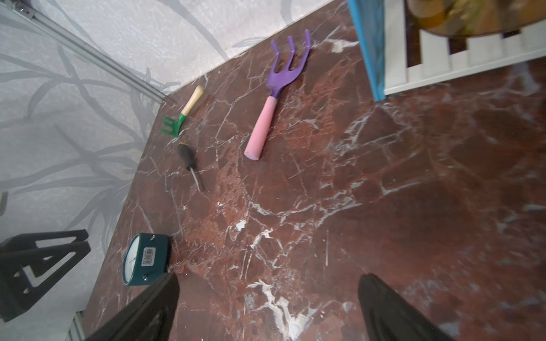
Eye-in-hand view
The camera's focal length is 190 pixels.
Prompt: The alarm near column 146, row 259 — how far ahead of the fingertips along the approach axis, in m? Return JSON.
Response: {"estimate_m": 0.182}

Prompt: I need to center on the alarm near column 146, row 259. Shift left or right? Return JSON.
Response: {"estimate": "left"}

